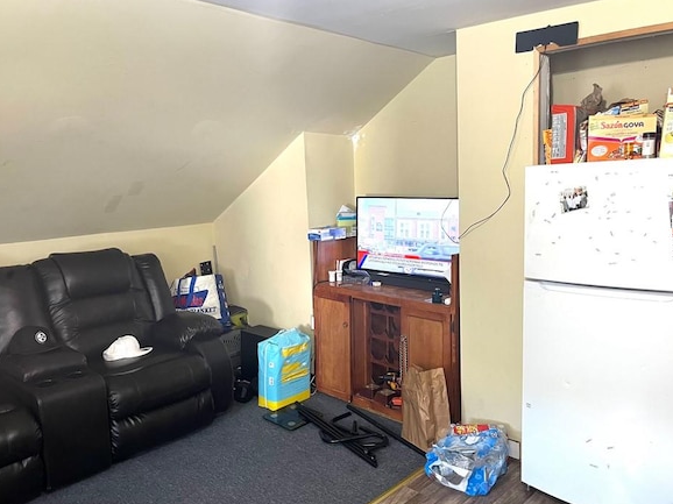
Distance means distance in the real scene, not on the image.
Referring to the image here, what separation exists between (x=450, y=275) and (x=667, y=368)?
1.32m

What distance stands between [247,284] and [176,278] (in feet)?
1.76

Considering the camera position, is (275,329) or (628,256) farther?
(275,329)

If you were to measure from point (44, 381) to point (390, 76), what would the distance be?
261 centimetres

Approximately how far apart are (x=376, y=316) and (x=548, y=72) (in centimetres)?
170

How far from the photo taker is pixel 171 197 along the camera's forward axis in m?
3.91

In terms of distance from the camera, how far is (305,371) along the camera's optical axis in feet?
11.9

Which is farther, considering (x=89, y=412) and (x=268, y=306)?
(x=268, y=306)

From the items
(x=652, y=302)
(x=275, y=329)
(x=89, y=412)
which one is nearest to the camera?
(x=652, y=302)

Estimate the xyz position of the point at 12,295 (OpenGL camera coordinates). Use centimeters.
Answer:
(-174, -23, -306)

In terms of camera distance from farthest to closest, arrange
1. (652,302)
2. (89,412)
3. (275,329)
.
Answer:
(275,329), (89,412), (652,302)

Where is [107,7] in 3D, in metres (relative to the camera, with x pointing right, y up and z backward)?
(-0.90, 0.96, -2.25)

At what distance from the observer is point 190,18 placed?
245 centimetres

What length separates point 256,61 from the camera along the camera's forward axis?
2916 millimetres

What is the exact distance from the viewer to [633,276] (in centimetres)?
214

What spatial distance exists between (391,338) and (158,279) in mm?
1531

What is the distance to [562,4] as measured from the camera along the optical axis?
96.1 inches

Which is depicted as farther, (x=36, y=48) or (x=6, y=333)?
(x=6, y=333)

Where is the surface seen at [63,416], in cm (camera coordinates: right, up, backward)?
(-125, -75, -261)

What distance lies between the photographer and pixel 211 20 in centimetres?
251

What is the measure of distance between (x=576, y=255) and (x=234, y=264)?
9.25 ft

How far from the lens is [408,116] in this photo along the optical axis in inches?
151

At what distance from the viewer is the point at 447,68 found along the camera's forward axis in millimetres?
3556
